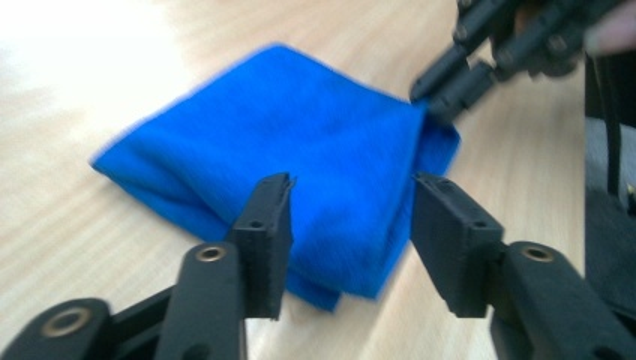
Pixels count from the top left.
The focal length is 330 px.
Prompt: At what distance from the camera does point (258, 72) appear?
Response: About 22.5 cm

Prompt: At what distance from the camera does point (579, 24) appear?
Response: About 15.6 cm

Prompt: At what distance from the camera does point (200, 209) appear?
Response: About 16.7 cm

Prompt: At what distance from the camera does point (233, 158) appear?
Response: About 17.0 cm

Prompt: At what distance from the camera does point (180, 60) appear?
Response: About 25.4 cm

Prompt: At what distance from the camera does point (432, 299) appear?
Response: About 16.4 cm

